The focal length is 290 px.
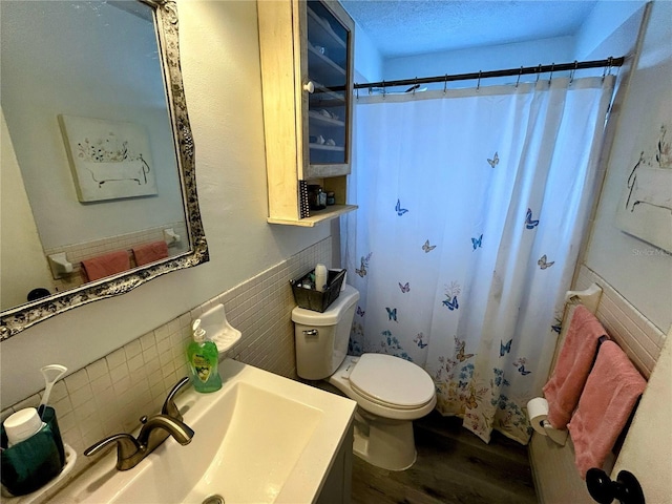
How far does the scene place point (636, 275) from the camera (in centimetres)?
89

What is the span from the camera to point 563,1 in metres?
1.50

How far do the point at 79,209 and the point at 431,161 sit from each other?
1418 millimetres

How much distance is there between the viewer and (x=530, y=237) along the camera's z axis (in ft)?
4.50

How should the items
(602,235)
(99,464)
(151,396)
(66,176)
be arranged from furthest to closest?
(602,235) > (151,396) > (99,464) > (66,176)

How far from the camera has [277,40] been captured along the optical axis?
0.94m

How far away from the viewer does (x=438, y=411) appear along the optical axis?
6.18 feet

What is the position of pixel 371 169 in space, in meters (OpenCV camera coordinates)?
(0.20, -0.46, 1.64)

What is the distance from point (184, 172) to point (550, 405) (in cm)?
151

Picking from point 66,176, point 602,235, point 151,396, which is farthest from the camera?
point 602,235

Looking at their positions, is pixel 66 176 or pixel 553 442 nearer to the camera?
pixel 66 176

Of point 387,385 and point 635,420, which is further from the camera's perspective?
point 387,385

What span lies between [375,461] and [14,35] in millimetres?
1975

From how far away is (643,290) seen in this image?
85 cm

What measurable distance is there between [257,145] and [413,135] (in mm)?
860

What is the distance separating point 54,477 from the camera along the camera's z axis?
1.76 feet

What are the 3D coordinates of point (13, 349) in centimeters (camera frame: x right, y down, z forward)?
(-58, 18, 52)

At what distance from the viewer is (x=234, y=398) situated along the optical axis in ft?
3.01

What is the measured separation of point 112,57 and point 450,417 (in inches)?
89.5

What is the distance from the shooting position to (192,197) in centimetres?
80

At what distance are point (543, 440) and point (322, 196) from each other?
160cm

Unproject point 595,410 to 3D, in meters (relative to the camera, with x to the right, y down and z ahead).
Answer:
(0.77, 0.47, 0.86)

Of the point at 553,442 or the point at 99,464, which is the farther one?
the point at 553,442
